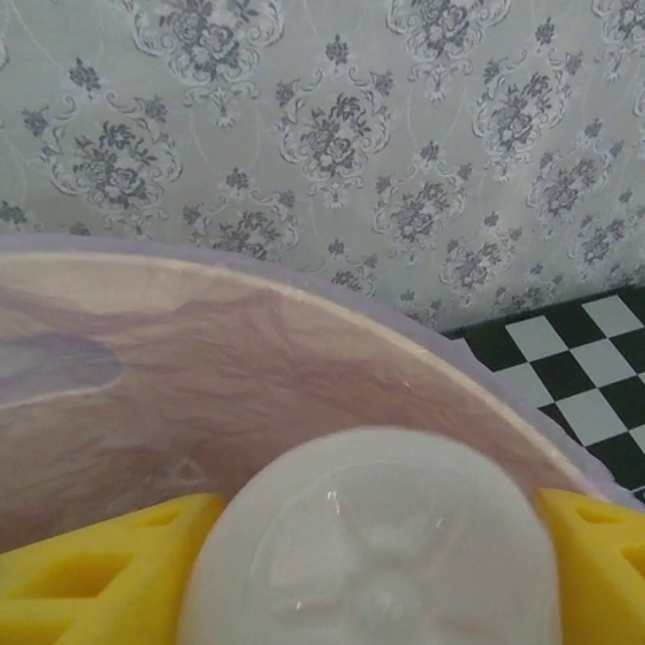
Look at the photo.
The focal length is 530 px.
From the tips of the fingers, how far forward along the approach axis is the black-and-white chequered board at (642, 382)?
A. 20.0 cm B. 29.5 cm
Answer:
B
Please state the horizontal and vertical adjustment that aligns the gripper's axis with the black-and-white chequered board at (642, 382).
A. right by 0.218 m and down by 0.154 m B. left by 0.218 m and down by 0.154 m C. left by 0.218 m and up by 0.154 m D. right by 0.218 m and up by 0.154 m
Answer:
A
